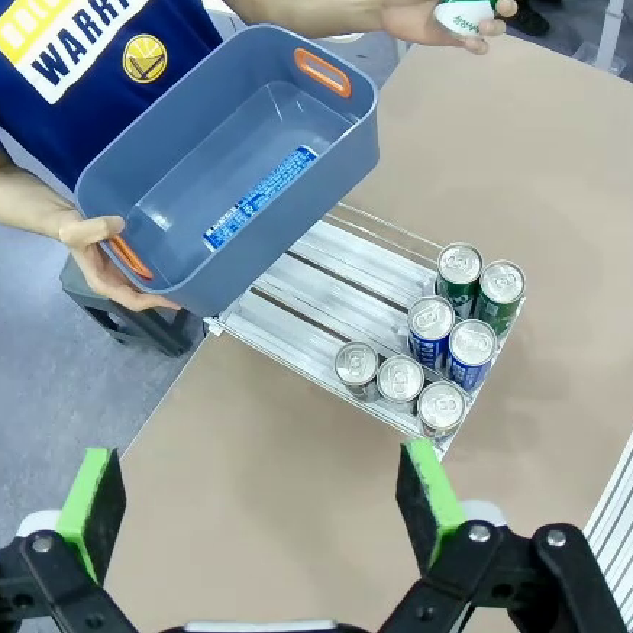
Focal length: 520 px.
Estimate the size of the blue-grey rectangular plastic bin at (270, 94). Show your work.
Real span ~ 29.6 cm
Edges: (121, 269), (341, 61)
Apparent span = sqrt((341 - 121)**2 + (269 - 61)**2) = 303 px
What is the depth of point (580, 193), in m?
0.682
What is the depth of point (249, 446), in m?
0.693
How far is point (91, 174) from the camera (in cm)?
53.2
